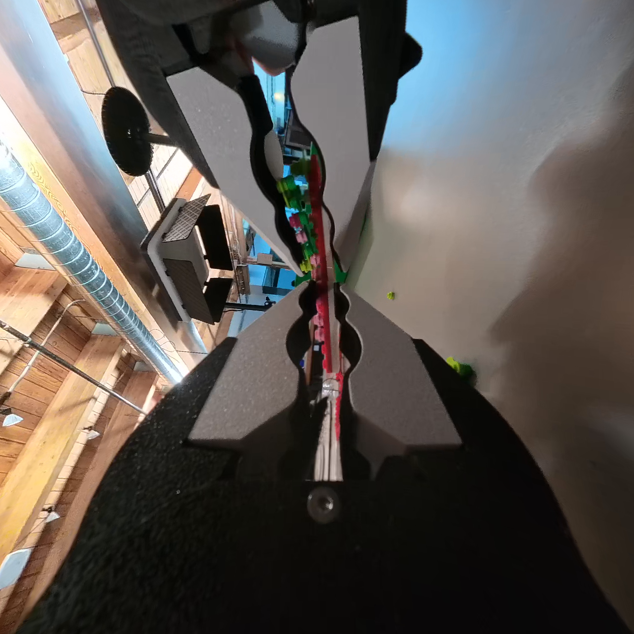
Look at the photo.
Find the distance between the spot at pixel x=28, y=329 and the camera. Round it.
2.3 m.
Depth to the spot at pixel x=287, y=135, please. Round it.
1.7 m.
Order the spot at pixel x=504, y=401 and the spot at pixel x=44, y=522 by distance to the camera: which is closest?
The spot at pixel x=504, y=401.
Taking depth into account, what's the distance between the spot at pixel x=44, y=522 and the spot at pixel x=85, y=440? Round it.
0.9 m.
Which is the more distant of the spot at pixel x=12, y=550 and the spot at pixel x=74, y=346?
The spot at pixel x=74, y=346.
